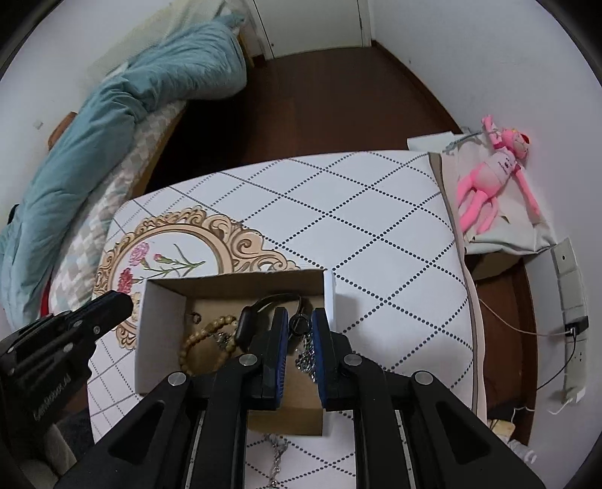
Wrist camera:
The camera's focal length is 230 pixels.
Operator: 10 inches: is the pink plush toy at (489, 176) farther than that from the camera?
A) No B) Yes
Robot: B
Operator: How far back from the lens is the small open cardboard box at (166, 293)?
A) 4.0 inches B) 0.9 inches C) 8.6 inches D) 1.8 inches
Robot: C
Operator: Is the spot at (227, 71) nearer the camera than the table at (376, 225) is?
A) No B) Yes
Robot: A
